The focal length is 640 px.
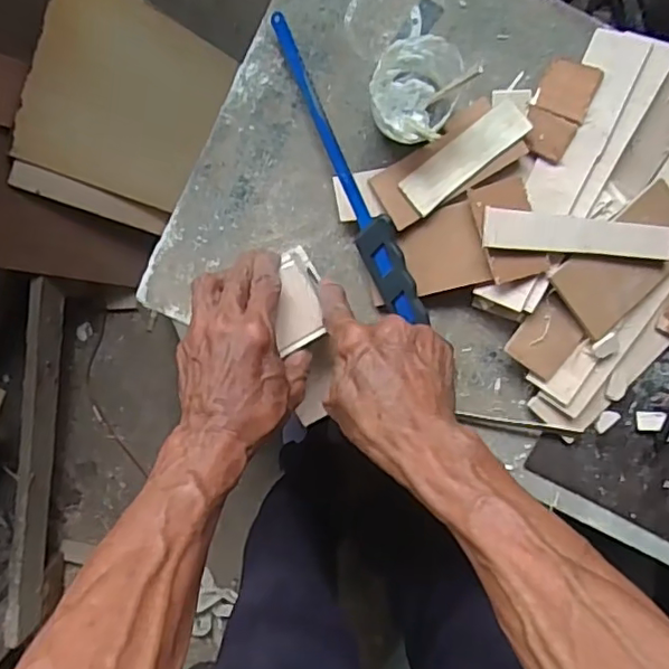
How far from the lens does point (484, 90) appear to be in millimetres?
476

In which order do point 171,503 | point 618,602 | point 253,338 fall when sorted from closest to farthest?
point 618,602 → point 171,503 → point 253,338

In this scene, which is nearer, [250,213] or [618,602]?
[618,602]

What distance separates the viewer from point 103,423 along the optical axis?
3.648 ft

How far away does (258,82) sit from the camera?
482 mm

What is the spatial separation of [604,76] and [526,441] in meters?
0.280

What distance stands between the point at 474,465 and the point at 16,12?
772mm

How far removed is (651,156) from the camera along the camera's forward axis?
1.537 feet

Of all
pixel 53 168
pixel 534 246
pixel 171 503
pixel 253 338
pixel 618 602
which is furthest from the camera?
pixel 53 168

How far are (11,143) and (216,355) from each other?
0.580m

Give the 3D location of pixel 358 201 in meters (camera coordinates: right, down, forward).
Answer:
(0.018, -0.099, 0.477)

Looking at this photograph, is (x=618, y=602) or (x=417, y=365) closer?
(x=618, y=602)

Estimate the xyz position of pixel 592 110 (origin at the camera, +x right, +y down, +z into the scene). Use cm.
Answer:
(18.7, -16.3, 46.2)

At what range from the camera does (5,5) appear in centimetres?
75.7

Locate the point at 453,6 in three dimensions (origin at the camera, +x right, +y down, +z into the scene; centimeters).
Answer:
(8.8, -24.3, 47.2)

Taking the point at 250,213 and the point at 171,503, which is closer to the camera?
the point at 171,503

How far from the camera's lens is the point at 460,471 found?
0.345 metres

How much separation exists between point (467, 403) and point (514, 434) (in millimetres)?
45

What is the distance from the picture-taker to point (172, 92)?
90.1cm

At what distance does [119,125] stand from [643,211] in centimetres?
70.1

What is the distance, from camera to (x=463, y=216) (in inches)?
18.39

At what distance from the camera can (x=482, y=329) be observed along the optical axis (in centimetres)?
50.2

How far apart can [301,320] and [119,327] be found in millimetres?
717
